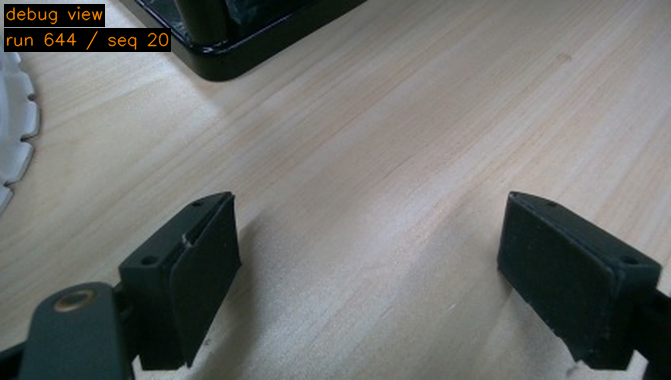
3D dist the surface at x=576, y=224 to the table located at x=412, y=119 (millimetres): 72
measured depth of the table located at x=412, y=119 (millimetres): 130
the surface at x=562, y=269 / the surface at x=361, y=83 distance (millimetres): 99
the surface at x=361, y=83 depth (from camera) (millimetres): 139
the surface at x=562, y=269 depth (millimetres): 68
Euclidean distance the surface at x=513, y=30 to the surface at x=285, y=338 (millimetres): 160
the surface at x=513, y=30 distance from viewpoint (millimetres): 155
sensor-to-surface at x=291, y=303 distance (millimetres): 98
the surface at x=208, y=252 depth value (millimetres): 74
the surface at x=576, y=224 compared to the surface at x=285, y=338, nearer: surface at x=576, y=224
